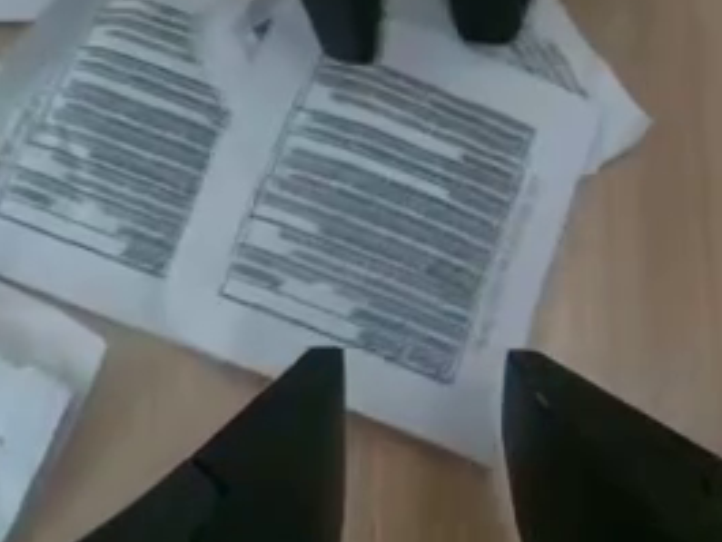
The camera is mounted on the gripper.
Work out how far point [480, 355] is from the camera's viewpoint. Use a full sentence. The camera sees point [480, 355] at a depth of 12.3 cm.
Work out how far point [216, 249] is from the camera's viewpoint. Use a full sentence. The camera sees point [216, 249] at a depth of 12.7 cm.
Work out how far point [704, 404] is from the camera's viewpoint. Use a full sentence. The camera sees point [704, 404] at a depth of 12.1 cm.
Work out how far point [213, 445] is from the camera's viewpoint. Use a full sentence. The camera sees point [213, 445] at a depth of 8.0 cm.
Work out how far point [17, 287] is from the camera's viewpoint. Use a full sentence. The camera sees point [17, 287] at a depth of 12.5 cm.
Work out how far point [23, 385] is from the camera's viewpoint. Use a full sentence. The camera sees point [23, 385] at a depth of 12.2 cm.
